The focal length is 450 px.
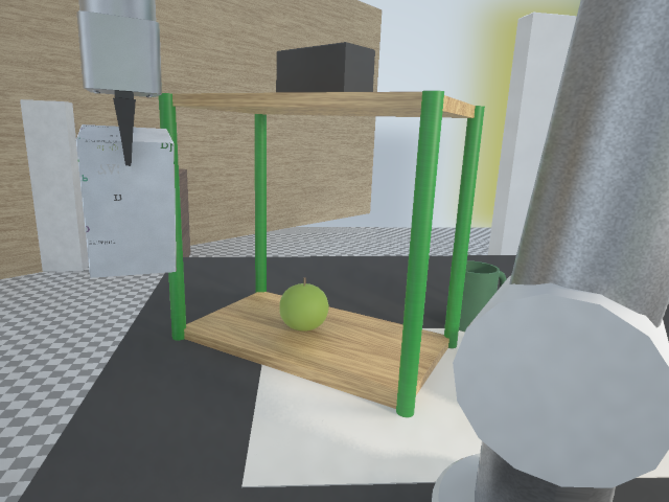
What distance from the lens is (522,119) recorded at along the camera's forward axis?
197.3cm

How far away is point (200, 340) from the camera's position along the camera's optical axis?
563mm

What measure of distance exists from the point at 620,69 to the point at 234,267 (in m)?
0.78

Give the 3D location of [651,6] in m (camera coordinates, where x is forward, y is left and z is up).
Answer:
(0.177, -0.125, 0.096)

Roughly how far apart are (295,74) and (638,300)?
17.23 inches

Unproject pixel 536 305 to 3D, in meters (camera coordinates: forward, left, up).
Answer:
(0.207, -0.093, -0.025)

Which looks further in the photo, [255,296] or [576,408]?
[255,296]

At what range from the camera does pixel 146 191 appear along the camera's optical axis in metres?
0.41

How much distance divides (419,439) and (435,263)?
0.61 meters

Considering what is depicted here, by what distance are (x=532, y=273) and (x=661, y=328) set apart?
6.9 cm

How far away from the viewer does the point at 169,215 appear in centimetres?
42.2

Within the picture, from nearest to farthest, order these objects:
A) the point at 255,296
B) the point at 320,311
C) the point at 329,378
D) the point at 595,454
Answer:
the point at 595,454, the point at 329,378, the point at 320,311, the point at 255,296

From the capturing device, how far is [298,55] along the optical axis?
0.52m

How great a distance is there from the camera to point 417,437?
40.5 centimetres

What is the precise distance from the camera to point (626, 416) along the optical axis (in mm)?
197

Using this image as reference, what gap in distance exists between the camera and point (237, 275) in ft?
2.75

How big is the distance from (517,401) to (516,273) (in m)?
0.07

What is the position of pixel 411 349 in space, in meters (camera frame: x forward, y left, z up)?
(0.415, -0.071, -0.091)

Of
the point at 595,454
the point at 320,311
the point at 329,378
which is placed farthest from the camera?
the point at 320,311

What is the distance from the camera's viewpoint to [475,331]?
225 millimetres

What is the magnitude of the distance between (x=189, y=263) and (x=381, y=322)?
46.3cm
